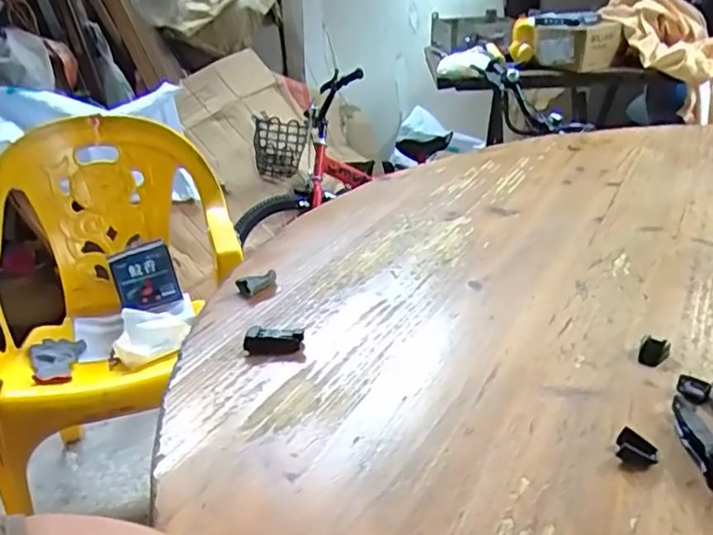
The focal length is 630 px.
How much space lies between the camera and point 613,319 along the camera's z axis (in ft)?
1.69

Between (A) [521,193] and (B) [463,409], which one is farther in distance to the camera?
(A) [521,193]

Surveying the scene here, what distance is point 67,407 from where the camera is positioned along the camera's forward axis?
1222 millimetres

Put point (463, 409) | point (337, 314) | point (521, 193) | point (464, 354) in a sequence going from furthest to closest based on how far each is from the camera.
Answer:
point (521, 193)
point (337, 314)
point (464, 354)
point (463, 409)

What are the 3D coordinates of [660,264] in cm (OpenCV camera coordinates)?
(28.7, -0.3, 59.5)

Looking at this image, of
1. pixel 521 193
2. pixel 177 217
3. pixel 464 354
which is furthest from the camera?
pixel 177 217

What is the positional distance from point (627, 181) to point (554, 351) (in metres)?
0.44

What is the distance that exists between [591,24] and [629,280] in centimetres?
184.6

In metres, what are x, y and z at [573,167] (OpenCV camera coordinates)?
(0.309, -0.143, 0.896)

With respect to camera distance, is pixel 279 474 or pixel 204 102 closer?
pixel 279 474

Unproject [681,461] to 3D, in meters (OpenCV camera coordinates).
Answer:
(0.187, 0.112, 0.363)

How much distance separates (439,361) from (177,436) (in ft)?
0.64

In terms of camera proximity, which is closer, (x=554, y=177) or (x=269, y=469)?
(x=269, y=469)

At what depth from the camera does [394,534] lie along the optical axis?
0.33 metres

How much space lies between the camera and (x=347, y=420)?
0.41 metres

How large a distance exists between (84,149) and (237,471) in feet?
4.73

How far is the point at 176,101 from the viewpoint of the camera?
2.52m

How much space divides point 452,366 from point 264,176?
213.1 cm

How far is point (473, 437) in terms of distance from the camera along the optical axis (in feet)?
1.30

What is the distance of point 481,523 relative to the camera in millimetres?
334

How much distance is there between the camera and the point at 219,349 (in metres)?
0.52

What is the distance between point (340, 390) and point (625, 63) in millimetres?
2122

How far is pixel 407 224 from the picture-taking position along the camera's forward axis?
2.429 feet
